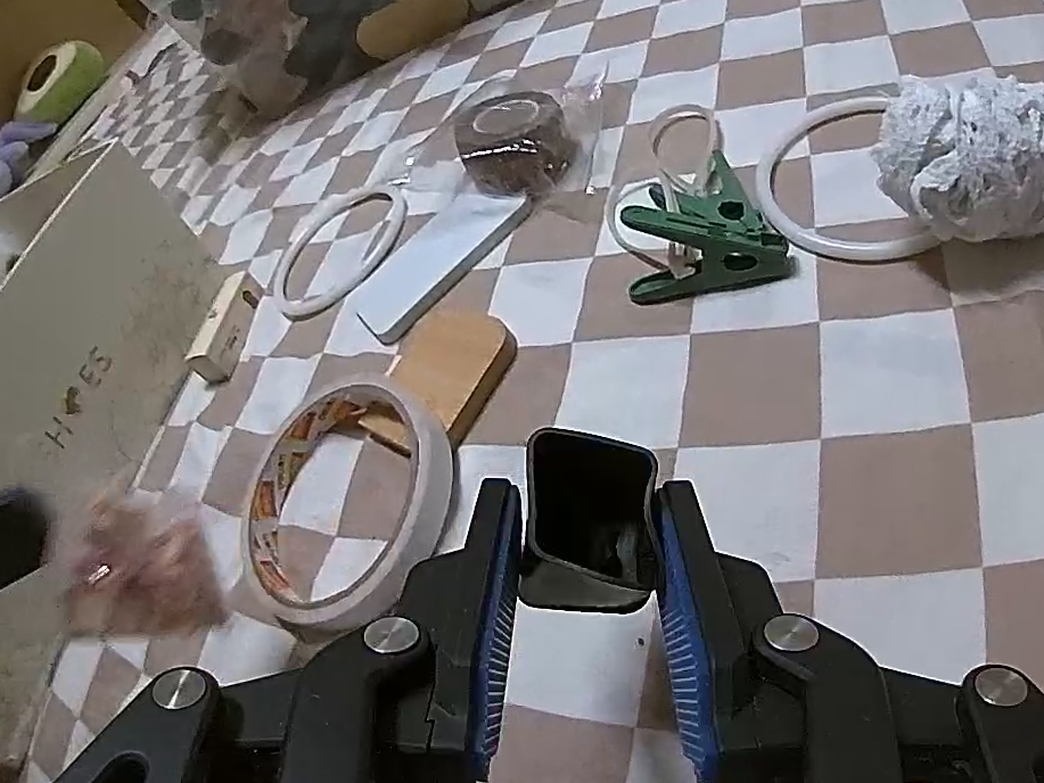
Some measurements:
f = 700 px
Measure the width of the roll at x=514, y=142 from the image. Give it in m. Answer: Roughly 0.045 meters.
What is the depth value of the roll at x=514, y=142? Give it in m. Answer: 0.272 meters.
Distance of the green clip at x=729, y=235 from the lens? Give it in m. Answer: The camera is 0.208 meters from the green clip at x=729, y=235.
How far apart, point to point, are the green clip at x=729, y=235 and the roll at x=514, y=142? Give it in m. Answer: 0.106 meters
